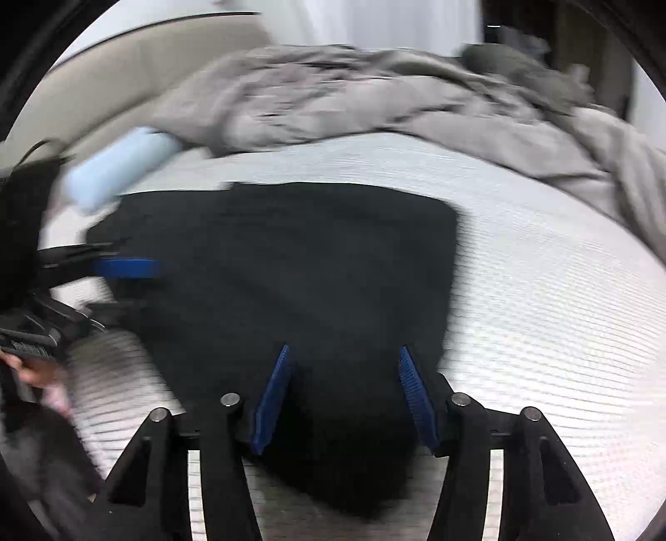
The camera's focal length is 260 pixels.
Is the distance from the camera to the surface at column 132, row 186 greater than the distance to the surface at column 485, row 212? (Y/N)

Y

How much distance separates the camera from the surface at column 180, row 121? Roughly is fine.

0.54 m

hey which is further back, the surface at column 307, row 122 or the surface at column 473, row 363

the surface at column 307, row 122

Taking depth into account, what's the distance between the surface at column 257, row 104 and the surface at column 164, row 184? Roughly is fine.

0.31 m

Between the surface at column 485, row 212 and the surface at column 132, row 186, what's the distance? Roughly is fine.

0.83 m

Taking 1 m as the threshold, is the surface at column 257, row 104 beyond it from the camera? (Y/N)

N

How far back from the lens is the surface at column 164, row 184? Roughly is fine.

0.45 m

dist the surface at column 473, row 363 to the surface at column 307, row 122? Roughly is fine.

0.56 m

